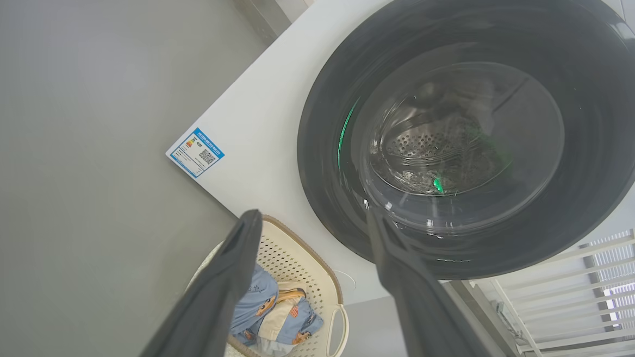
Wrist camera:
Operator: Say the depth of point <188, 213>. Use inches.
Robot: 21.3 in
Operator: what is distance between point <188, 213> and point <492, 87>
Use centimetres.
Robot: 56.4 cm
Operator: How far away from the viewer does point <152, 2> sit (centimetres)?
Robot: 69.6 cm
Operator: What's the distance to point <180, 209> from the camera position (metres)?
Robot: 0.531 m
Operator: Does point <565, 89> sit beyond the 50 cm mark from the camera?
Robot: no
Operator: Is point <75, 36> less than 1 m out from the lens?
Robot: yes
